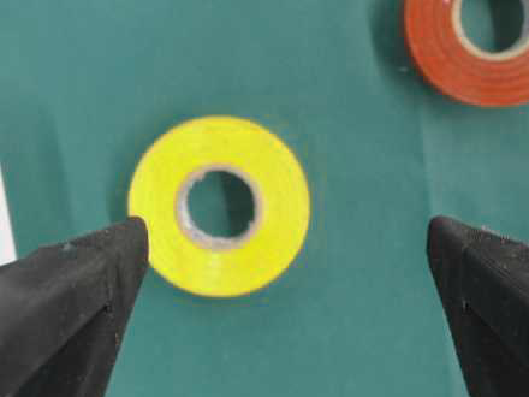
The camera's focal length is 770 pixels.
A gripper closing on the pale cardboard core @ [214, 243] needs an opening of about 3.7 cm.
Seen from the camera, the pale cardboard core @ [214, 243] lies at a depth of 32.1 cm.
